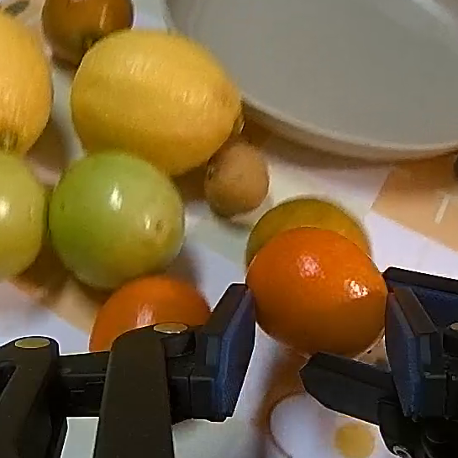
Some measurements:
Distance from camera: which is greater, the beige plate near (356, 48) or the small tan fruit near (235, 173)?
beige plate

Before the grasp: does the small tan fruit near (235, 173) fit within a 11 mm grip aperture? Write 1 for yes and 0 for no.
0

